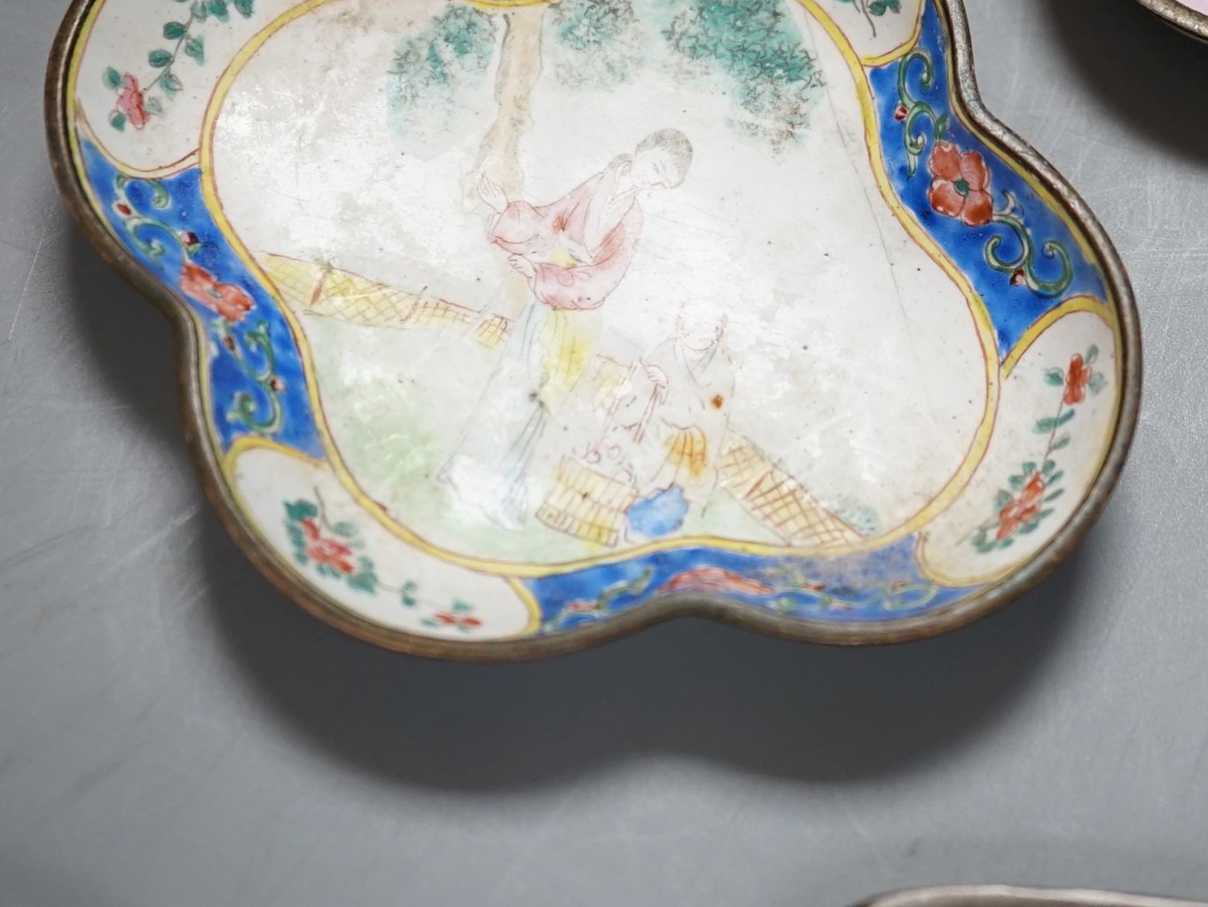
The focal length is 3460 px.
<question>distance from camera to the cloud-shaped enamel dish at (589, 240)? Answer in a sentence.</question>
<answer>The depth is 0.34 m.</answer>
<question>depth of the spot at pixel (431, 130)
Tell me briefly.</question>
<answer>0.34 m or so.</answer>
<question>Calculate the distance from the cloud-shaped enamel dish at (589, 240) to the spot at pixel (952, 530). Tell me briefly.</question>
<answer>Around 0.05 m.</answer>
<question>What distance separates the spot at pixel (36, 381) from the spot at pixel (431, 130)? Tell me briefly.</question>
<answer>About 0.04 m apart.</answer>
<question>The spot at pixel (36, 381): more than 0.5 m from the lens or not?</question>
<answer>No.</answer>
